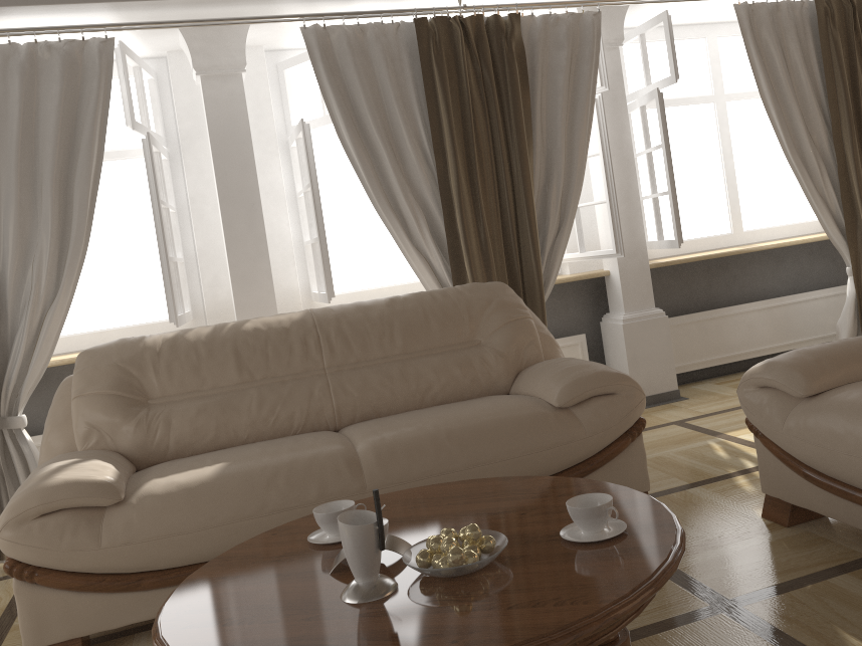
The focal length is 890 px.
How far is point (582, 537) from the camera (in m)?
1.978
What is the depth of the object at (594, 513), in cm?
197.7
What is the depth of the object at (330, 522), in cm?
223.2
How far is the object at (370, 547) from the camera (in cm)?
182.9
